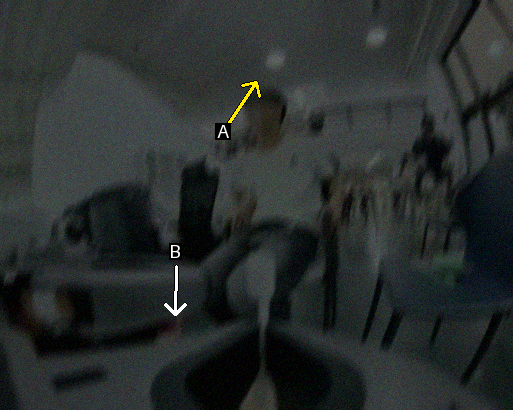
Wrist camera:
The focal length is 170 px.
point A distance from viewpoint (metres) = 5.44
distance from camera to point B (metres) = 0.09
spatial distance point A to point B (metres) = 6.81
